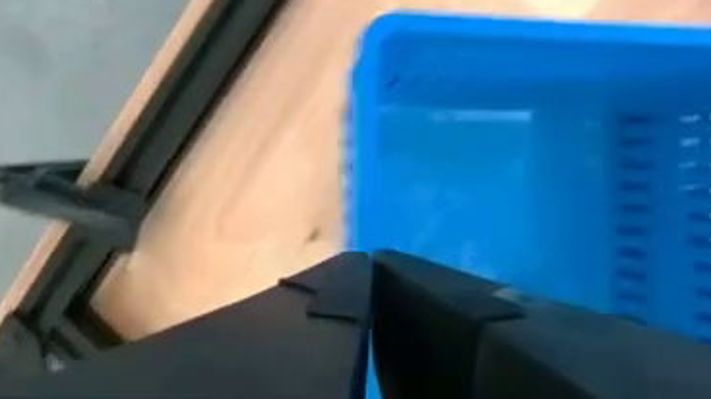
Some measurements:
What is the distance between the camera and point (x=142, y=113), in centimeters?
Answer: roughly 26.7 cm
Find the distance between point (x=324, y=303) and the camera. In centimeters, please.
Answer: roughly 6.9 cm
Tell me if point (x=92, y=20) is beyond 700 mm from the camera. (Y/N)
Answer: Y
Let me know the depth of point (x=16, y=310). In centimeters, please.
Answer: roughly 28.9 cm
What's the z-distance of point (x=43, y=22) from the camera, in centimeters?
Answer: roughly 124.3 cm
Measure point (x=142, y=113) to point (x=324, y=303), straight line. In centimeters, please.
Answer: roughly 22.3 cm
